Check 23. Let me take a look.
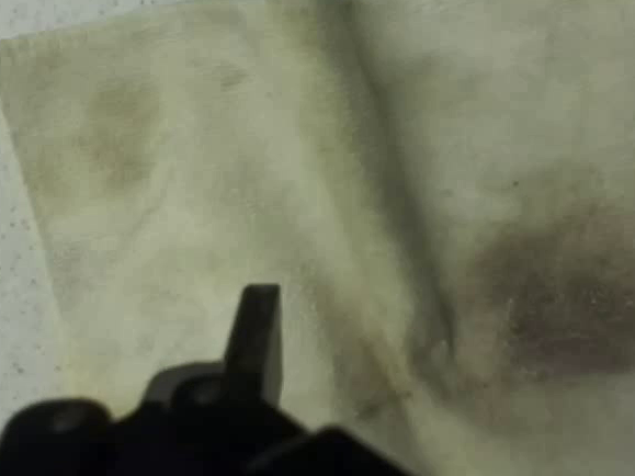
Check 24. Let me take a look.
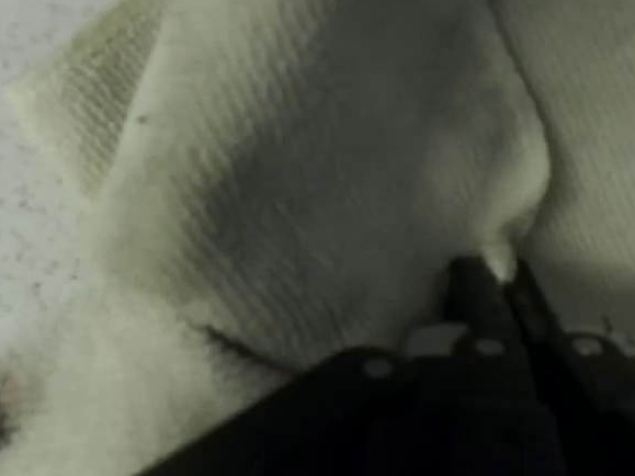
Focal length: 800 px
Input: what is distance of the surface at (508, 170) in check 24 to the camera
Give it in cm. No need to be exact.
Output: About 16 cm from the camera.
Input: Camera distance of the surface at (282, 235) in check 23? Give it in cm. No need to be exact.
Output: Roughly 29 cm.
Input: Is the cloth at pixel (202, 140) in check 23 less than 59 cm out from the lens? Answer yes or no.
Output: Yes.
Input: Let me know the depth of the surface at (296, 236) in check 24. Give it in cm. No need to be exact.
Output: Around 14 cm.
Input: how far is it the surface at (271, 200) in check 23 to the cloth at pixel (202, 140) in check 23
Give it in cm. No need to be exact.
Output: I'd say 3 cm.
